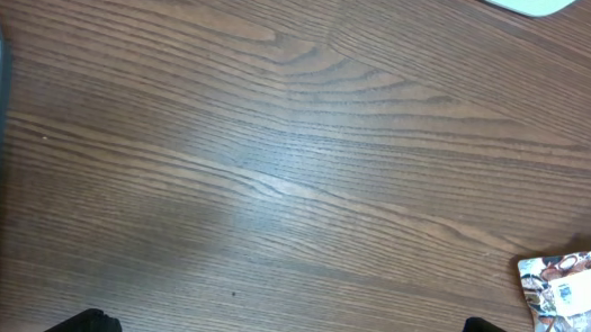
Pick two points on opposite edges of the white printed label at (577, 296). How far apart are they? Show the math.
Physical span ≈ 4.1 cm
Endpoints: (571, 275), (582, 312)
Span in pixels = √((582 − 571)² + (312 − 275)²) = 39 px
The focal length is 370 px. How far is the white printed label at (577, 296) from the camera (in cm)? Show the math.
Distance from the camera = focal length × physical span ÷ span in pixels = 370 × 4.1 ÷ 39 = 38.9 cm
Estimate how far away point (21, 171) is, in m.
0.281
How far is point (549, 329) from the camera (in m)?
0.394
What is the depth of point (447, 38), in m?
0.356
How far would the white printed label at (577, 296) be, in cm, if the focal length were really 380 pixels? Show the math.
Distance from the camera = focal length × physical span ÷ span in pixels = 380 × 4.1 ÷ 39 = 39.9 cm
